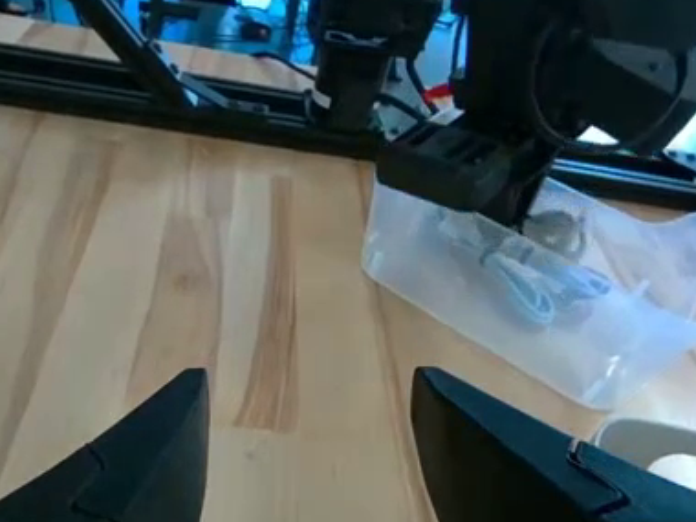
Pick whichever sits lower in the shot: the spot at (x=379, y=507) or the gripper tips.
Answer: The spot at (x=379, y=507) is lower in the shot.
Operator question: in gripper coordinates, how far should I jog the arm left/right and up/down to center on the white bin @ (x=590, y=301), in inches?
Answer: It's 5.9in right and 1.9in down in the gripper's frame.
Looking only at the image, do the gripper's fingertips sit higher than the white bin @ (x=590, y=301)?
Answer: No.
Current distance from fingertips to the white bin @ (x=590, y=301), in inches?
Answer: 9.4in, roughly.
